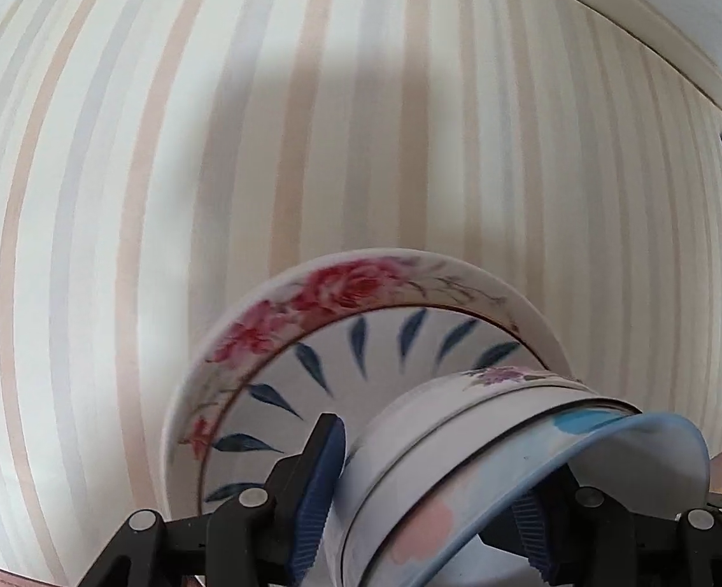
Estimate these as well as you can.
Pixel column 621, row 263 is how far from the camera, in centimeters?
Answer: The depth is 22.3 centimeters.
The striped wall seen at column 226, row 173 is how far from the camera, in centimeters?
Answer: The depth is 16.4 centimeters.
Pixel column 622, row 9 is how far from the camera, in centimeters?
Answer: The depth is 23.6 centimeters.
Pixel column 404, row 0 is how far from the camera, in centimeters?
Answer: The depth is 18.5 centimeters.
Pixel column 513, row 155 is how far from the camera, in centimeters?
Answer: The depth is 20.1 centimeters.
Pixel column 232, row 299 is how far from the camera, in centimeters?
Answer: The depth is 16.6 centimeters.
